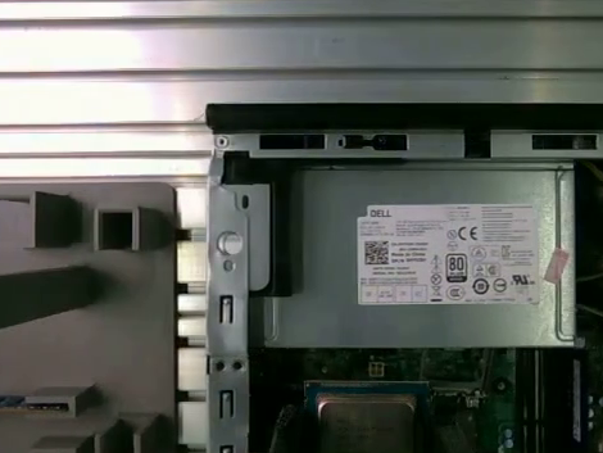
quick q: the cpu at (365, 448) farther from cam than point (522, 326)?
no
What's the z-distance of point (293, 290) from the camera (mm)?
218mm
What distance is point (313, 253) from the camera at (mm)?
218mm
